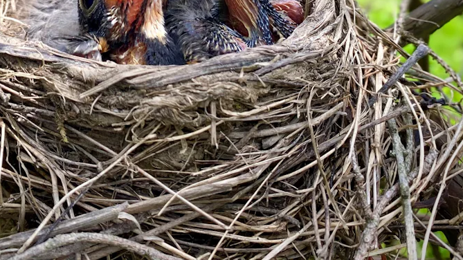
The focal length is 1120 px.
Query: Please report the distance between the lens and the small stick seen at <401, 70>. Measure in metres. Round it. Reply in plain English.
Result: The camera is separated from the small stick seen at <401, 70> by 0.29 m.
